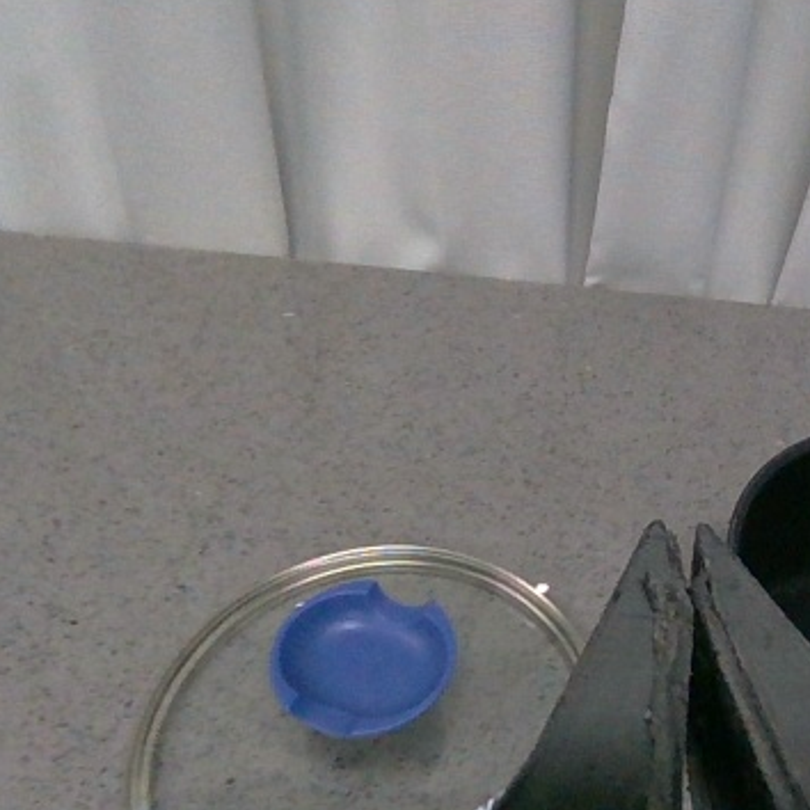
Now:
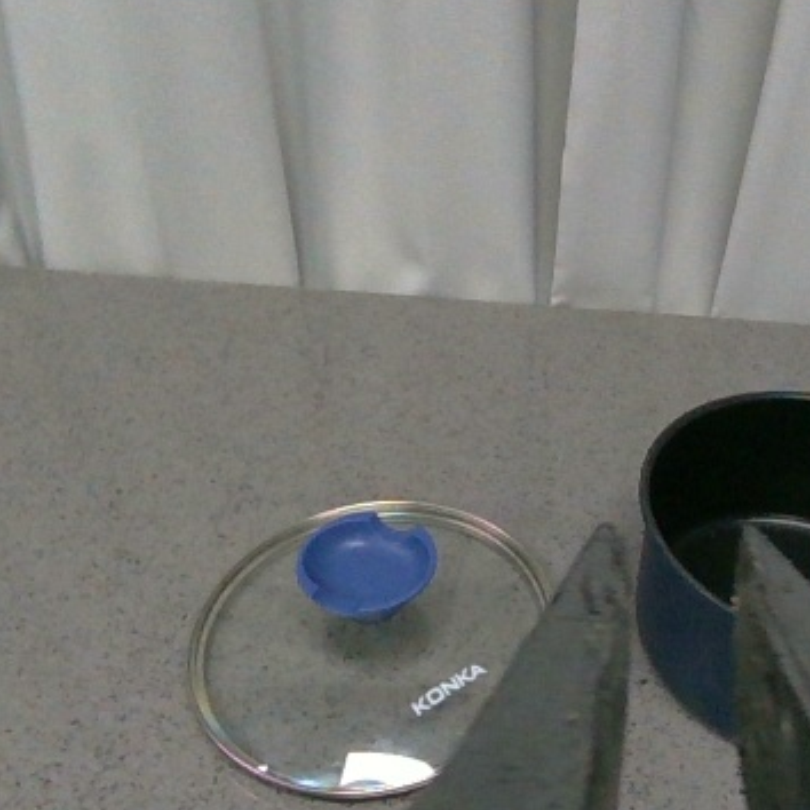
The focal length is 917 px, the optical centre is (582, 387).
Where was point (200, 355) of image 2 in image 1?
[167, 343]
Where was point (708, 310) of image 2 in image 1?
[769, 295]
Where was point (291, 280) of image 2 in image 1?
[280, 248]
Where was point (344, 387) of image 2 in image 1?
[340, 387]
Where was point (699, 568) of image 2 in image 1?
hidden
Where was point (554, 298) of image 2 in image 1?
[589, 278]
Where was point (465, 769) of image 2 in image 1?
on the gripper
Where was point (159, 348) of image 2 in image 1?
[118, 333]
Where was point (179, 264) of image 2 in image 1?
[148, 228]
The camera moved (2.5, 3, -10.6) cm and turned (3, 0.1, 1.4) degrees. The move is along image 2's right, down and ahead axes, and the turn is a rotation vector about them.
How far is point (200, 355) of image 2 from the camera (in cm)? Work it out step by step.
Same point in image 1: (167, 343)
Lens distortion: small
With the camera's turn undone = (167, 343) rotated by (-3, -0.1, -1.4) degrees = (165, 401)
Shift in y = 401 − 355 = 46 px
Pixels from centre = 401 − 387 = 14 px
Depth = (focal length × move down − pixels from centre × move ahead) ÷ shift = (917 × 3 − 14 × (-10.6)) ÷ 46 = (2751 − (-148.4)) ÷ 46 = 2899.4 ÷ 46 = 63.0 cm
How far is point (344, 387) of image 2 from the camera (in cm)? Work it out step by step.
Same point in image 1: (340, 387)
Lens distortion: small
With the camera's turn undone = (340, 387) rotated by (-3, -0.1, -1.4) degrees = (339, 441)
Shift in y = 441 − 387 = 54 px
Pixels from centre = 441 − 387 = 54 px
Depth = (focal length × move down − pixels from centre × move ahead) ÷ shift = (917 × 3 − 54 × (-10.6)) ÷ 54 = (2751 − (-572.4)) ÷ 54 = 3323.4 ÷ 54 = 61.5 cm
